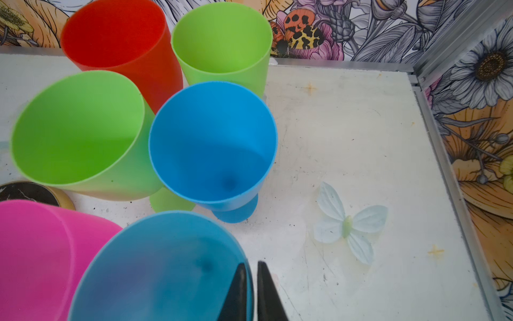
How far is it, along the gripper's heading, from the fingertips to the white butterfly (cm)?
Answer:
13 cm.
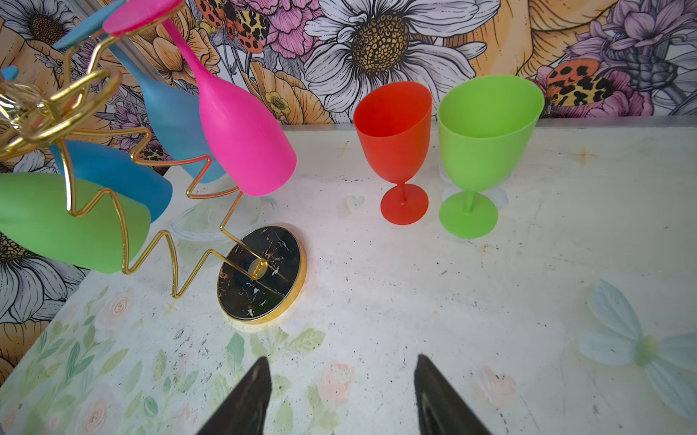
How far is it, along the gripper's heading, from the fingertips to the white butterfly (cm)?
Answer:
10 cm.
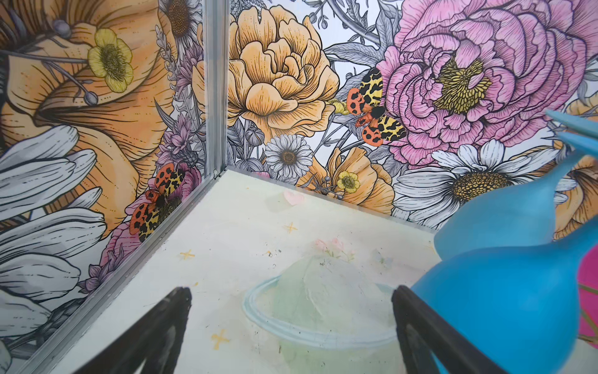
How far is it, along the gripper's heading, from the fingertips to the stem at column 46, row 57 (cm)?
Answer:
17 cm.
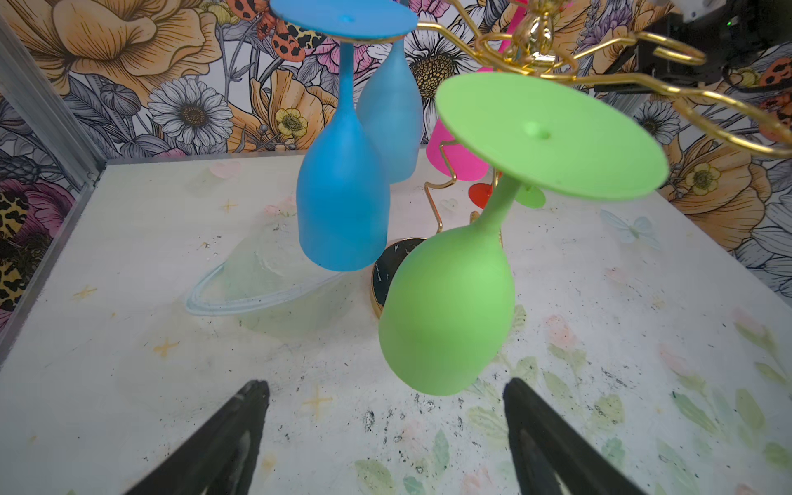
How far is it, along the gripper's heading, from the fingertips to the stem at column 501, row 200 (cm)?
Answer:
5 cm.
